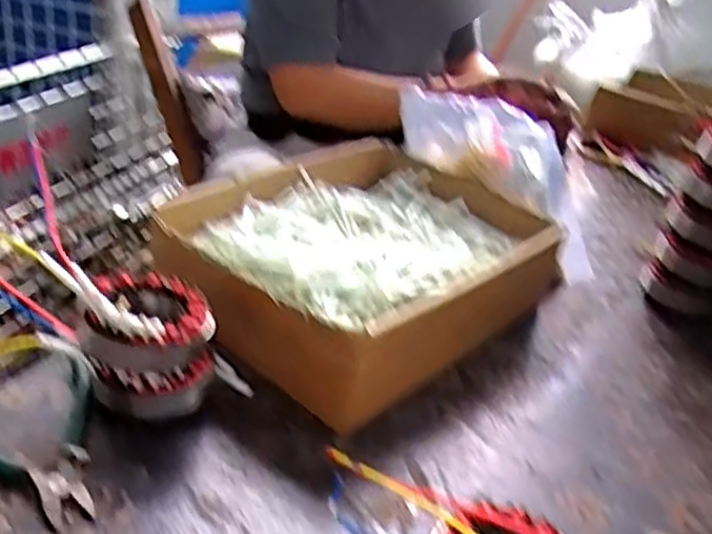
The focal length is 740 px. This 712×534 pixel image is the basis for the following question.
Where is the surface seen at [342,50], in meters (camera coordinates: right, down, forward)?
(-0.019, -0.299, 1.026)

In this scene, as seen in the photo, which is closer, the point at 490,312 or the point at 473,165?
the point at 490,312

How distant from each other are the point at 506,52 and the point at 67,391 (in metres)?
1.618

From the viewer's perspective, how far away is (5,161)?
0.996 meters

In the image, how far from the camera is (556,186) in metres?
0.752

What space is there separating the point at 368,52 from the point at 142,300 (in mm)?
629

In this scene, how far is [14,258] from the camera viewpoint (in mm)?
1123

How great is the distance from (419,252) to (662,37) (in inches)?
39.20

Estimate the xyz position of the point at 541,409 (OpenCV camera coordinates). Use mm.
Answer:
(150, 116, 601)

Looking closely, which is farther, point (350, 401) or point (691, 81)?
point (691, 81)

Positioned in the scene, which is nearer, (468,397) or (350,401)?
(350,401)

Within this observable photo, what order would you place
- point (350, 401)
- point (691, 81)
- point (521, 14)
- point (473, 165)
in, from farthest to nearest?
point (521, 14) → point (691, 81) → point (473, 165) → point (350, 401)

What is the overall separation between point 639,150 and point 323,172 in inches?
24.00

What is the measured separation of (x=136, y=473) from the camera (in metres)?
0.493

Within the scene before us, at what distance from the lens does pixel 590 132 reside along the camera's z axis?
1172 mm

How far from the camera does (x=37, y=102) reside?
109.6 cm

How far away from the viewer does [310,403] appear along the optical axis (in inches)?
21.00

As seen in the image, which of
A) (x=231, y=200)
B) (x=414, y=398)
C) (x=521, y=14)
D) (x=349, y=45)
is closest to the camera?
(x=414, y=398)

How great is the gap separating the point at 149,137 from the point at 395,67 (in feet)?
1.656

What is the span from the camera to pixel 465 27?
1.170 metres

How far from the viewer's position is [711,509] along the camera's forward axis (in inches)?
20.97

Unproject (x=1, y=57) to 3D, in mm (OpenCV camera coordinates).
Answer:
(-752, -445, 1572)

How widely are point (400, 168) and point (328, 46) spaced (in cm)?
29.9
